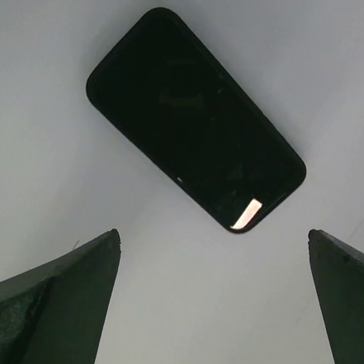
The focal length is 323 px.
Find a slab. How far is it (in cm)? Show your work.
Pixel: (192, 115)
Edges: (117, 43), (278, 203)
Size in the image = √((278 - 117)² + (203 - 43)²) = 227 px
Actual size ≈ 15.1 cm
Depth = focal length · actual size / size in the image = 323 · 15.1 / 227 = 21.5 cm
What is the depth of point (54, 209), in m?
0.227
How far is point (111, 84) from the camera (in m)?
0.200
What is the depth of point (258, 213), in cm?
24.3
